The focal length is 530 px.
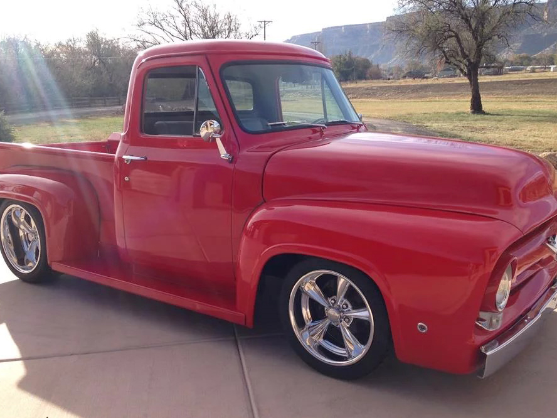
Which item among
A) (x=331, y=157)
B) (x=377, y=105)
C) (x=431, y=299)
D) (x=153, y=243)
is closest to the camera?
(x=431, y=299)

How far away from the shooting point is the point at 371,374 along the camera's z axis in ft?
10.0

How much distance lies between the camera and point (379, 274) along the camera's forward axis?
257cm

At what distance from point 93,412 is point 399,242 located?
1787 mm

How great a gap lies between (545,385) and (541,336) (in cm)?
63

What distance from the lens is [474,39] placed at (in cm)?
2554

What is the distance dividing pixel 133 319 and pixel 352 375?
1.74 metres

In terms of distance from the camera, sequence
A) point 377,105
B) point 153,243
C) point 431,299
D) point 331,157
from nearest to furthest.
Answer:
1. point 431,299
2. point 331,157
3. point 153,243
4. point 377,105

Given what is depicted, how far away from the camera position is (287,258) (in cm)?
308

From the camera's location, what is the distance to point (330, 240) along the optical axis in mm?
2700

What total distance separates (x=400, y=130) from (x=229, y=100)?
14.0 meters

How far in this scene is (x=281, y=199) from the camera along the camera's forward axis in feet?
9.89

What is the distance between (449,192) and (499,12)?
26000mm

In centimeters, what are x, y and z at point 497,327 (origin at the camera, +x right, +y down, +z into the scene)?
(104, 57, 253)

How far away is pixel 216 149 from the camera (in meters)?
3.28

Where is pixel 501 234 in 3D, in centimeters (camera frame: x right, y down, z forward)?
(102, 12, 242)

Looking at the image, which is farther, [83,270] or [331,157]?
[83,270]

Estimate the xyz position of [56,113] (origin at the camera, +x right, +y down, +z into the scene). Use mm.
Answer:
(-11999, -5144, 28942)

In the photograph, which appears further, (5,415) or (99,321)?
(99,321)

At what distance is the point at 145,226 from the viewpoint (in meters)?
3.68

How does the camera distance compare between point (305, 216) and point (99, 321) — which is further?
point (99, 321)

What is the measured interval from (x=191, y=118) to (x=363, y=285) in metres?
1.60

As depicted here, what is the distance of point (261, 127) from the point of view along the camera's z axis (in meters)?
3.38
